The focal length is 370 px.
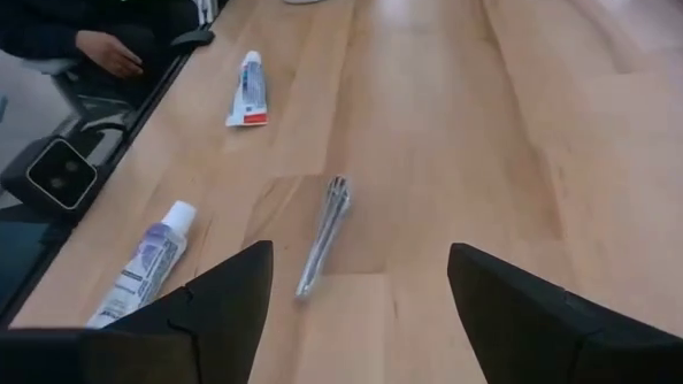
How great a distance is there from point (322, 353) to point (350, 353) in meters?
0.014

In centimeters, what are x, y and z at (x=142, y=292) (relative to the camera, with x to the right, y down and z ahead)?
(-11.6, 5.9, 21.4)

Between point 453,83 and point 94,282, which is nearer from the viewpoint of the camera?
point 94,282

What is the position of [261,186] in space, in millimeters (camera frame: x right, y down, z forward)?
(-58, -4, 270)

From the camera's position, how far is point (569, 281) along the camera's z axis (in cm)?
18.3

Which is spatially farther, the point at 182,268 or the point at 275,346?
the point at 182,268

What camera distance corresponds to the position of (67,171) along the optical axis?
27.8 centimetres

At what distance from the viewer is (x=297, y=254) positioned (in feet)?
0.739

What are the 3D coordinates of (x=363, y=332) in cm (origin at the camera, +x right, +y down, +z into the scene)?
(1.1, 7.0, 18.7)

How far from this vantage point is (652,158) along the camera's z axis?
0.720 feet

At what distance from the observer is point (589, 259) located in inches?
7.42

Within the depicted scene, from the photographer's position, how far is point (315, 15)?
1.459ft

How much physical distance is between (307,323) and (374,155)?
0.126 m

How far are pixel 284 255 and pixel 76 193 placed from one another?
0.184m

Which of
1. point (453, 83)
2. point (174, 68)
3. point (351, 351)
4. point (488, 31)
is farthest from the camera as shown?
point (174, 68)

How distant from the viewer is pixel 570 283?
182mm

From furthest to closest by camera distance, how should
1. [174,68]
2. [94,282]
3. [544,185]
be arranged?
[174,68]
[94,282]
[544,185]

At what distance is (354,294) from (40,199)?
0.237 metres

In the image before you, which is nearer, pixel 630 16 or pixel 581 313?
pixel 581 313

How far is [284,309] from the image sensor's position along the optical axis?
0.203m

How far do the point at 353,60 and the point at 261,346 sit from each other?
0.270 meters

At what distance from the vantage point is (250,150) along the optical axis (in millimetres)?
301

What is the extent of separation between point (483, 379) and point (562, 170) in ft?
0.440
